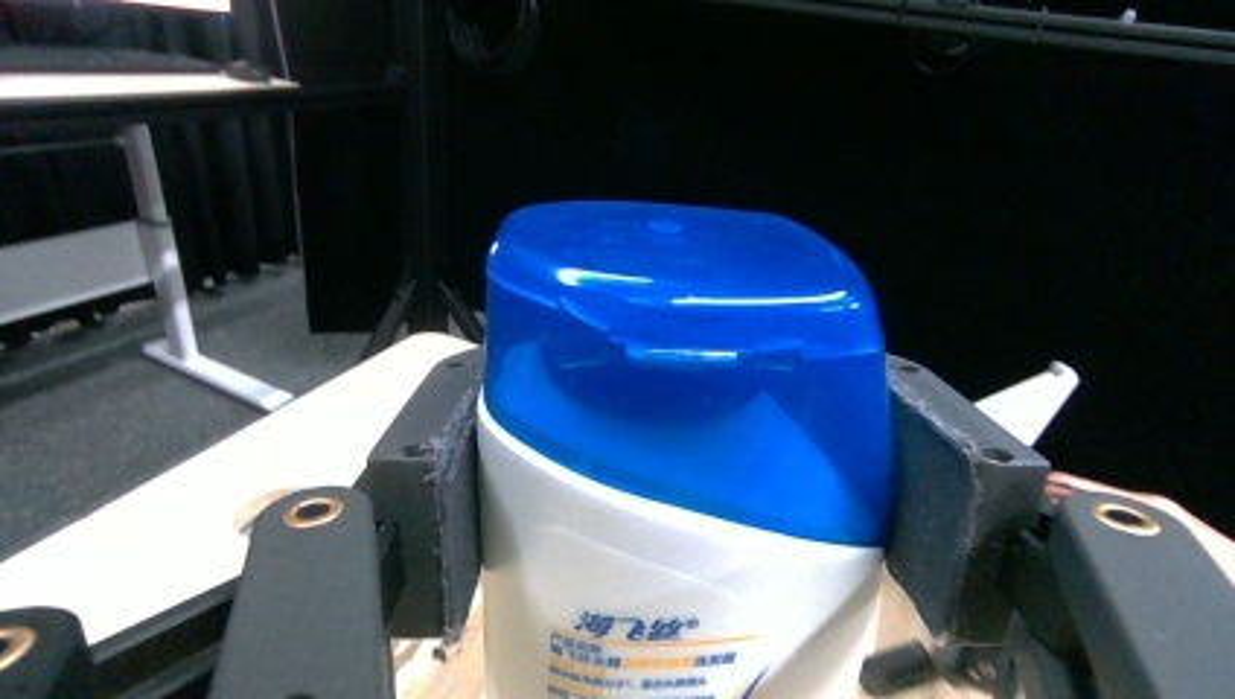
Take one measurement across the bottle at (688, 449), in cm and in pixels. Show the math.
Real size ≈ 5.2 cm
Edge pixels: (479, 449), (892, 449)
Apparent size = 892 - 479 = 413 px
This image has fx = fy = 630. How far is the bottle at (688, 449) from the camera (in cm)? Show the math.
Distance from the camera = focal length * real size / apparent size = 630 * 5.2 / 413 = 7.9 cm
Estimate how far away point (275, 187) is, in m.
2.100
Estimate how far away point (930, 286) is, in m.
1.089
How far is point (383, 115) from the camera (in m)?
1.322
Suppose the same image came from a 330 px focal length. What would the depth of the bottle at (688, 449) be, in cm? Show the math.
Distance from the camera = focal length * real size / apparent size = 330 * 5.2 / 413 = 4.2 cm
